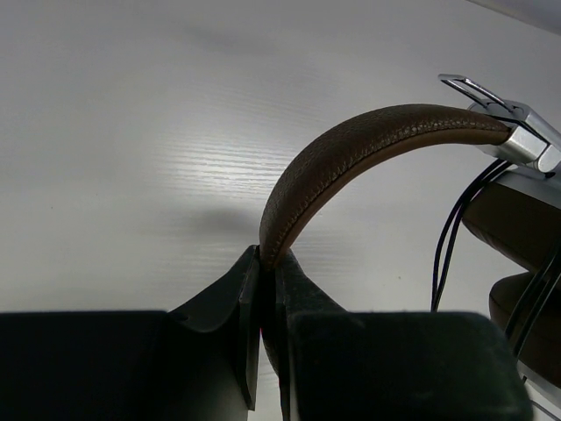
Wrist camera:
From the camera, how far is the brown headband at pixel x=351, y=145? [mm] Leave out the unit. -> 118
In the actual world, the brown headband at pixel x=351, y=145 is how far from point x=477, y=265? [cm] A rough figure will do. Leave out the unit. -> 36
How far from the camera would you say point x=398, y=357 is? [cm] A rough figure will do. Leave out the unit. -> 3
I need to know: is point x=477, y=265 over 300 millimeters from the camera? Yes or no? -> yes
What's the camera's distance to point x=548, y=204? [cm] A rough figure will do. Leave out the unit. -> 14
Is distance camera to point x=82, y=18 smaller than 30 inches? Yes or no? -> yes
